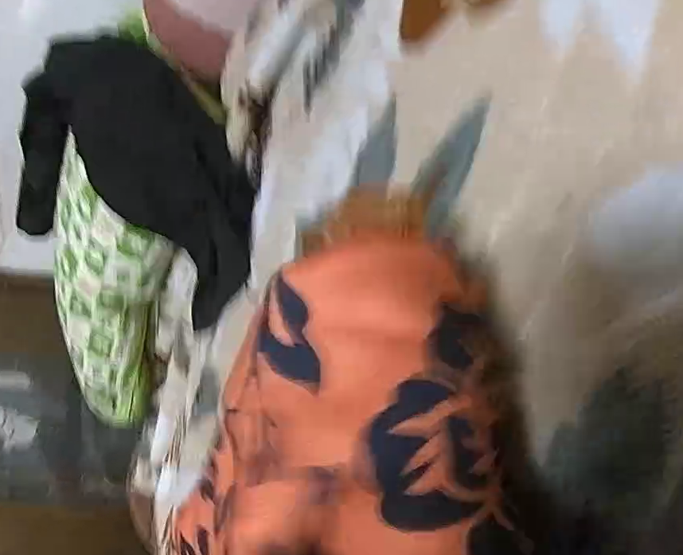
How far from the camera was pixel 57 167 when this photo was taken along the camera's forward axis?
544mm

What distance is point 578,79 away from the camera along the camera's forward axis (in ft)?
0.430

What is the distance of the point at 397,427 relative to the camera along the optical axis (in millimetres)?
98

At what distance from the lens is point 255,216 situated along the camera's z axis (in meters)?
0.384

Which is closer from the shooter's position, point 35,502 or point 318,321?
point 318,321

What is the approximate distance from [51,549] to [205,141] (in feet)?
3.317

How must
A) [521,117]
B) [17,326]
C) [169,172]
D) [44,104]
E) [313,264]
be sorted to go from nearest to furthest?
[313,264]
[521,117]
[169,172]
[44,104]
[17,326]

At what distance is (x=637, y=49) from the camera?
0.113 metres

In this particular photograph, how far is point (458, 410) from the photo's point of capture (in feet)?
0.330

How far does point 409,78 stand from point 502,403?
0.159m

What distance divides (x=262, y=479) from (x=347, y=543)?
0.119ft

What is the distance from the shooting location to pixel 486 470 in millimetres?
96

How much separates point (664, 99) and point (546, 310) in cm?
6.9

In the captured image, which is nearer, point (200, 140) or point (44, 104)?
point (200, 140)

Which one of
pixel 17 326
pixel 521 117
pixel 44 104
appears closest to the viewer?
pixel 521 117

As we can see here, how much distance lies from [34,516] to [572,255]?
1.229 meters

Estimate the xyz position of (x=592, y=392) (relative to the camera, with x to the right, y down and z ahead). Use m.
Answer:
(0.062, 0.027, 0.106)

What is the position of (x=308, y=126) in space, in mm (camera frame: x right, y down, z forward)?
(-25, -104, 325)

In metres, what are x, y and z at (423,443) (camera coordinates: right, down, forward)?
(0.017, 0.034, 0.096)

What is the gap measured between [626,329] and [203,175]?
386 mm

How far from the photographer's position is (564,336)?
118mm

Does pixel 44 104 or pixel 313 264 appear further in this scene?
pixel 44 104

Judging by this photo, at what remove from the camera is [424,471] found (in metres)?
0.093
